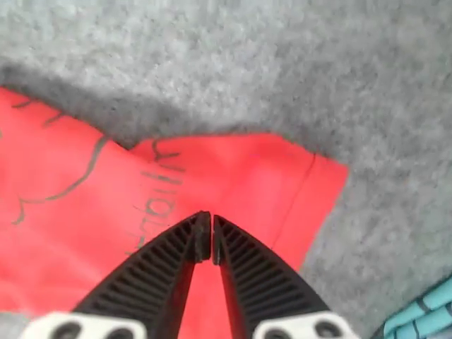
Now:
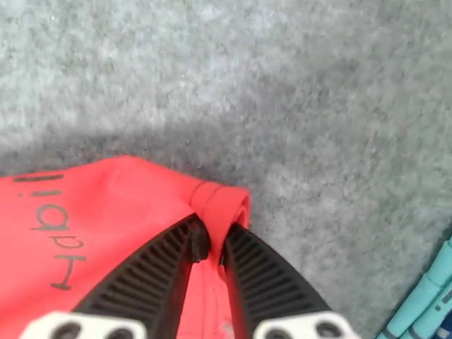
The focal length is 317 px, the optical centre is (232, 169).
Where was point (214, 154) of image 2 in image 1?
[318, 115]
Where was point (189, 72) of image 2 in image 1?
[321, 24]
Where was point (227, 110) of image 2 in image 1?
[346, 73]
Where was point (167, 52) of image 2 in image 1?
out of view
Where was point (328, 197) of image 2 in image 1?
[415, 178]
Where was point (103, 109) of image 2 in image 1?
[220, 47]
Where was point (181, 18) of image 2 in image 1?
out of view
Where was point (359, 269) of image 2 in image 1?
[416, 247]
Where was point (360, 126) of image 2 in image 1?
out of view
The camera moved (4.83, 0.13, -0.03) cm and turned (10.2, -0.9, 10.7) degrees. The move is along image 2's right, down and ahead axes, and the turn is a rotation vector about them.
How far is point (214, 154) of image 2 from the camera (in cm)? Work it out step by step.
Same point in image 1: (318, 115)
Lens distortion: small
Corrected for the turn = (318, 115) rotated by (-10.2, 0.9, -10.7) degrees = (316, 156)
Disparity in x = 316 − 214 = 102 px
Pixels from centre = 316 − 232 = 84 px
Depth = (focal length × move right − pixels from centre × move ahead) ÷ disparity = (317 × 4.83 − 84 × (-0.03)) ÷ 102 = (1531.11 − (-2.52)) ÷ 102 = 1533.63 ÷ 102 = 15.0 cm
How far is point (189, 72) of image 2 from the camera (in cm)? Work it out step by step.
Same point in image 1: (321, 24)
Lens distortion: small
Corrected for the turn = (321, 24) rotated by (-10.2, 0.9, -10.7) degrees = (299, 74)
Disparity in x = 299 − 189 = 110 px
Pixels from centre = 299 − 232 = 67 px
Depth = (focal length × move right − pixels from centre × move ahead) ÷ disparity = (317 × 4.83 − 67 × (-0.03)) ÷ 110 = (1531.11 − (-2.01)) ÷ 110 = 1533.12 ÷ 110 = 13.9 cm
